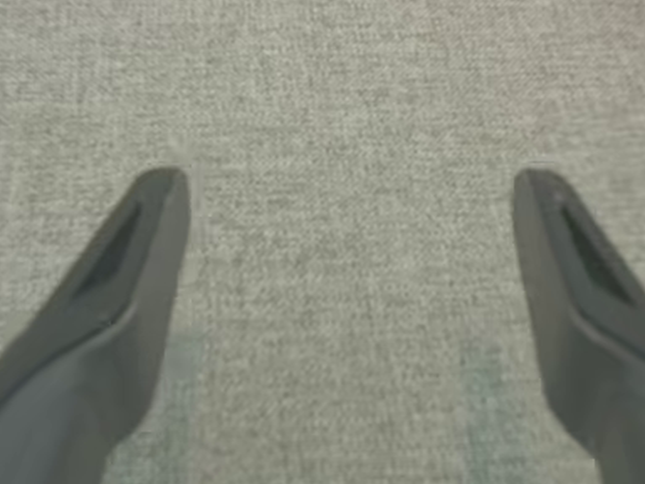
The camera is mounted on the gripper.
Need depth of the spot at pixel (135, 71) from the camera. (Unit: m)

About 0.151 m.

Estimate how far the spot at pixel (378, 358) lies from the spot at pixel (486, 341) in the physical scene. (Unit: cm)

About 1.7 cm.

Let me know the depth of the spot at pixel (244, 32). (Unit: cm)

About 15.8 cm.

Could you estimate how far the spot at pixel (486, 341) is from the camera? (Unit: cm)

About 13.2 cm.

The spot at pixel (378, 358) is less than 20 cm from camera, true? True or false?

True.

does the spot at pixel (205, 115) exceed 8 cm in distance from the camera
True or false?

True.

